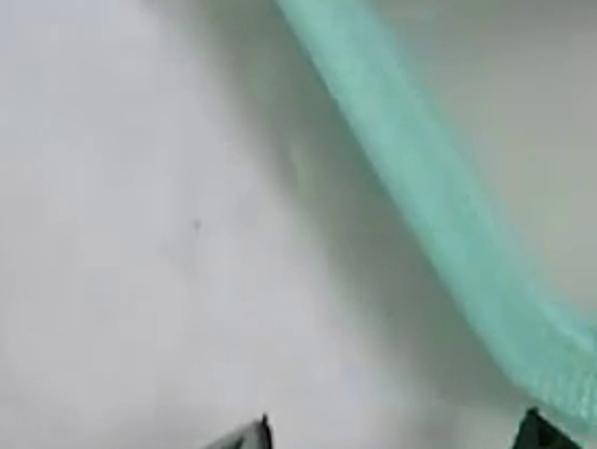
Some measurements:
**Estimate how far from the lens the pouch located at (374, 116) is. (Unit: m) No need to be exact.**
0.13

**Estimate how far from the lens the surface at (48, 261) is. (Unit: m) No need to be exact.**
0.17

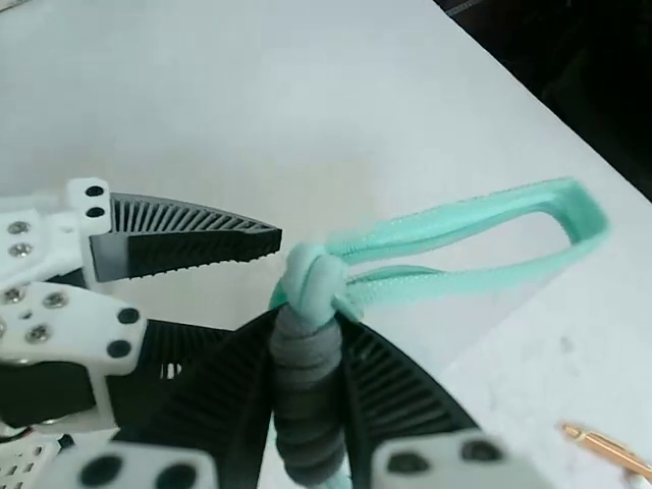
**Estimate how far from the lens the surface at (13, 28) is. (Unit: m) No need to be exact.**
0.43

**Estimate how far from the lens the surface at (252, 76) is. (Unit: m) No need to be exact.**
0.44

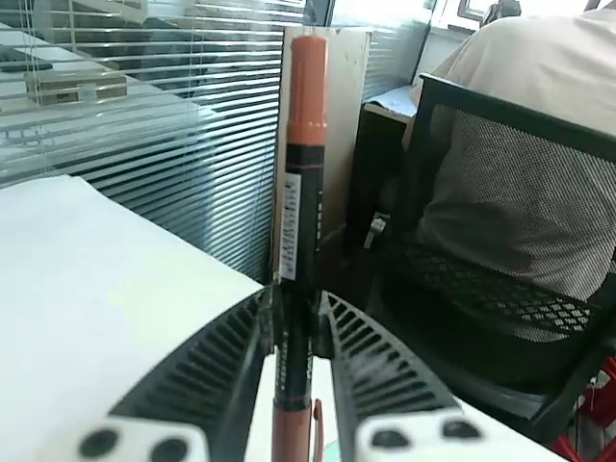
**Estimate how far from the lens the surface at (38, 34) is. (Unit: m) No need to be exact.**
0.66

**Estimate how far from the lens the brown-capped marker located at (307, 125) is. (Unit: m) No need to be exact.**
0.11

